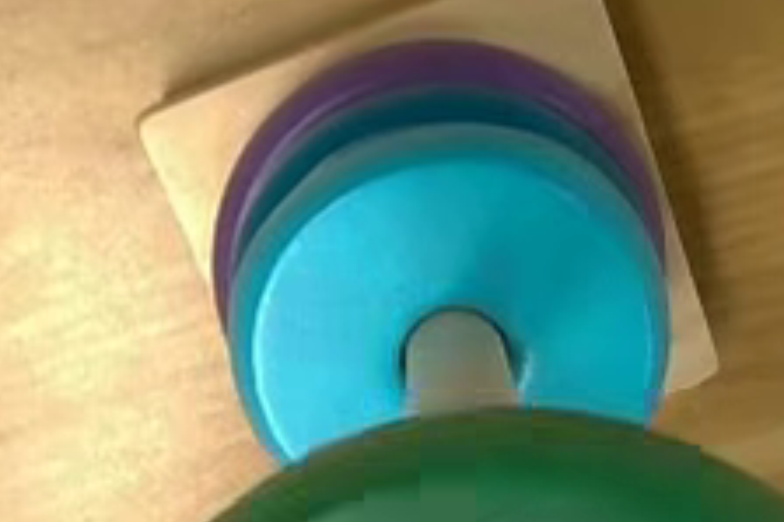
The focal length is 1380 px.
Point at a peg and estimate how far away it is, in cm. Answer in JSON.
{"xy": [453, 366], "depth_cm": 17.9}
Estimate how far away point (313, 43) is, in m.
0.254
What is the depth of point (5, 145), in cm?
25.7
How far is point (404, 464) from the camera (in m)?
0.083
